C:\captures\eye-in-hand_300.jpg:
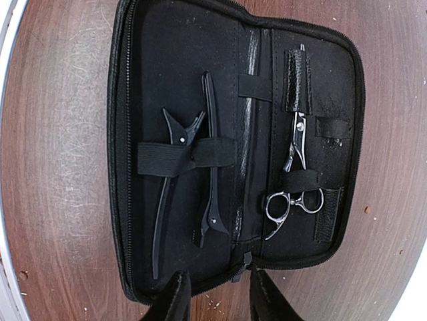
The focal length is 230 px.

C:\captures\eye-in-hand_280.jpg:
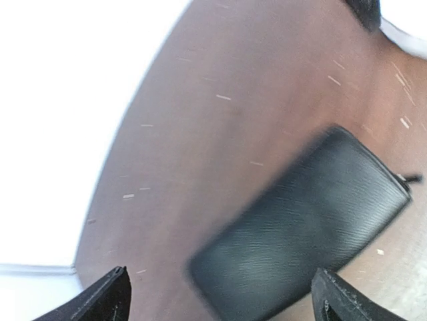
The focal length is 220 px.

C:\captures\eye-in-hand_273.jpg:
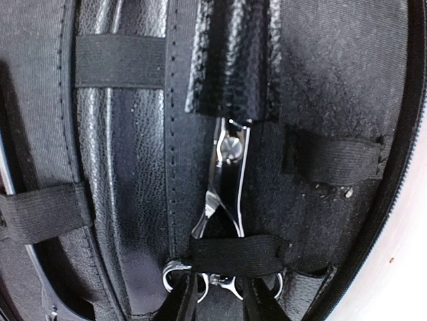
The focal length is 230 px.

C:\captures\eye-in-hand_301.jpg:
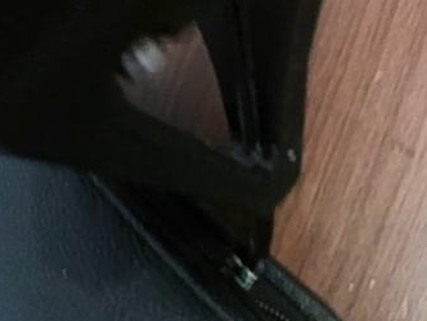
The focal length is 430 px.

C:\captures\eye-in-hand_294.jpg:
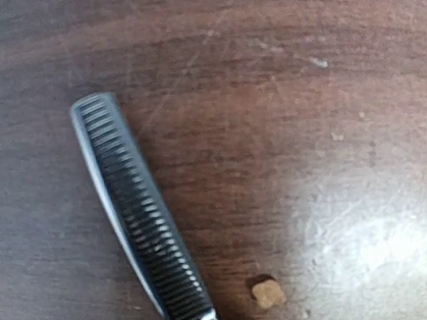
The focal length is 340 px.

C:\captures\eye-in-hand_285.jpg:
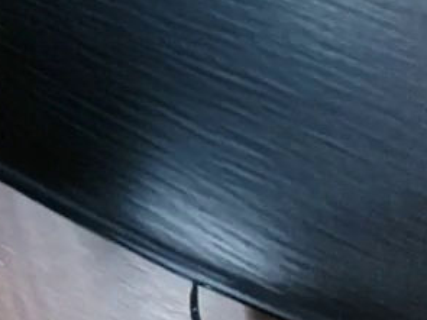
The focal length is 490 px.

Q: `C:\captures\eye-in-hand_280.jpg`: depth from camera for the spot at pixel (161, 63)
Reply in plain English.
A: 0.449 metres from the camera.
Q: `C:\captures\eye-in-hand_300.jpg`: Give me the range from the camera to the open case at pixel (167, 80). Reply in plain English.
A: Maybe 0.131 metres.
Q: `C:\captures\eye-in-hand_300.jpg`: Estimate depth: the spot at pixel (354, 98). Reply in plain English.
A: It's roughly 0.181 metres from the lens.
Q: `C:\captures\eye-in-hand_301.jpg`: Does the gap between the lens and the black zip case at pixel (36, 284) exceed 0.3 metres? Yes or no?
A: No.
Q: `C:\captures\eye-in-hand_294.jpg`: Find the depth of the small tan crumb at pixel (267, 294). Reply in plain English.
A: It's 0.086 metres away.
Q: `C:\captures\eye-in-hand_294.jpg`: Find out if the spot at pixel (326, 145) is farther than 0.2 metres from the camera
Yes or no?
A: No.
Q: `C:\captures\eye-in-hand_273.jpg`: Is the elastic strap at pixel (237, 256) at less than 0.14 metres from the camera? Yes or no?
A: Yes.
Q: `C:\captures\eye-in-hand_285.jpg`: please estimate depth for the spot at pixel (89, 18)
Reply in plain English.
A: Depth: 0.108 metres.
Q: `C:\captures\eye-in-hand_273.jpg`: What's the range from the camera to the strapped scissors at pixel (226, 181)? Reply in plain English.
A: Looks like 0.078 metres.
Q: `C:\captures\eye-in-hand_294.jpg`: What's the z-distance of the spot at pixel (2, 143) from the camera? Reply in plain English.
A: Depth: 0.081 metres.
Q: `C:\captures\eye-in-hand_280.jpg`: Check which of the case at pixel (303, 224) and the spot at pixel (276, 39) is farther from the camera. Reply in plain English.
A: The spot at pixel (276, 39) is further.
